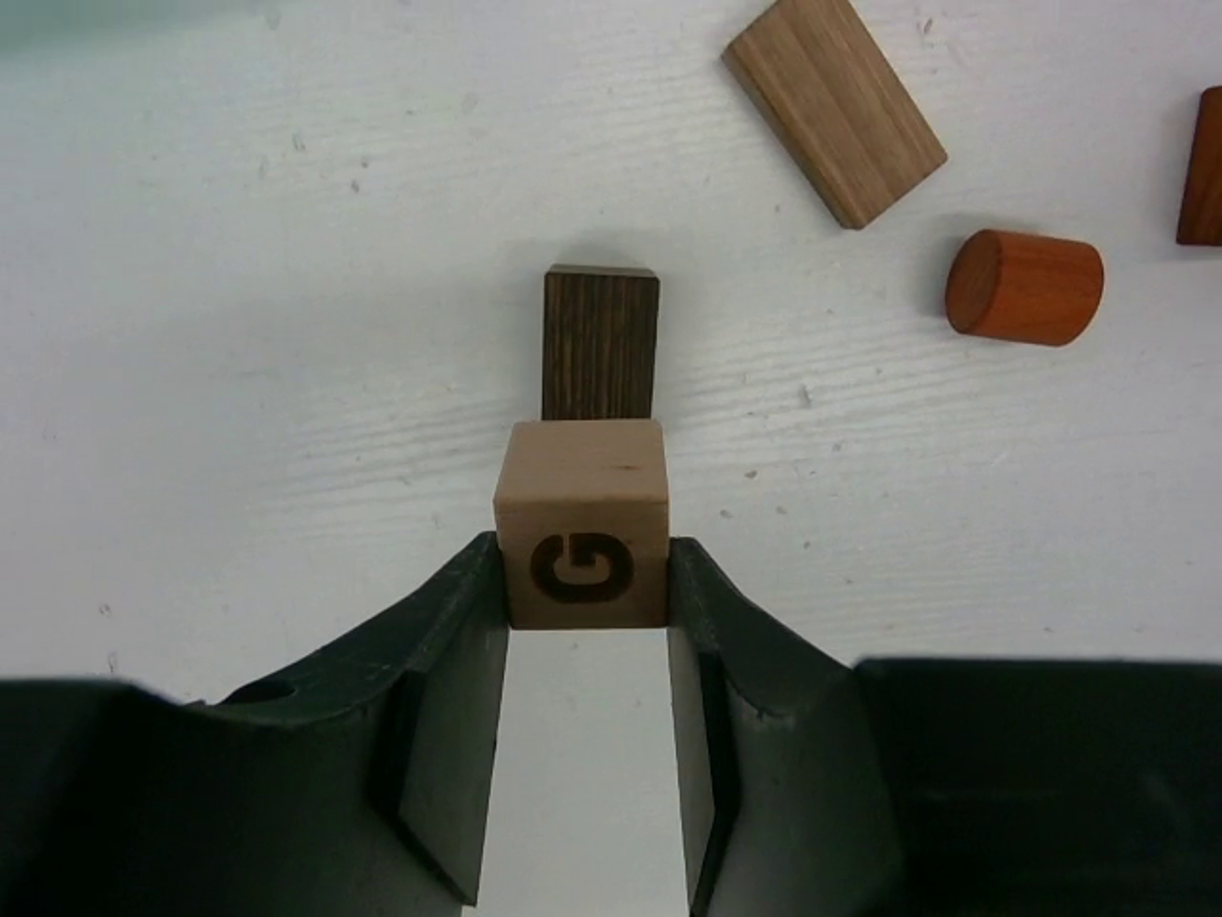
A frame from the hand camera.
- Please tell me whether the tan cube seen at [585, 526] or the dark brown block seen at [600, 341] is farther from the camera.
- The dark brown block, it's more distant.
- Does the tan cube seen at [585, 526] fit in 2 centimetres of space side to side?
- no
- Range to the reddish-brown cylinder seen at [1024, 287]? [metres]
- 0.194 metres.
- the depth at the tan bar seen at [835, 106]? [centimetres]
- Approximately 19.2 centimetres.
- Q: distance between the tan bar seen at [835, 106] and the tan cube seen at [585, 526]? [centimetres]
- Looks like 13.5 centimetres.
